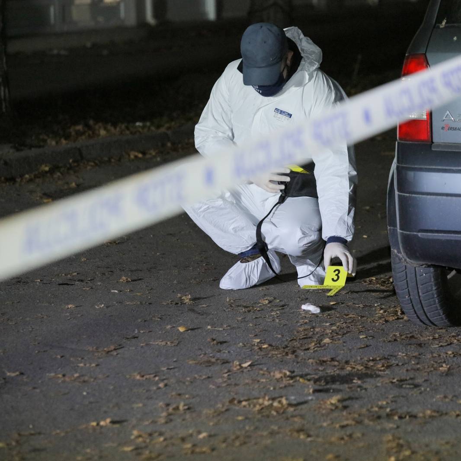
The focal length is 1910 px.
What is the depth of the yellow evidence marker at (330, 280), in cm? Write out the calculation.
Edge pixels: (301, 287), (352, 276)
True span across the line of sight ~ 25.1 cm
Span in pixels = sqrt((352 - 301)**2 + (287 - 276)**2) = 52 px
Distance from the camera = focal length * true span / span in pixels = 1910 * 25.1 / 52 = 921.9 cm
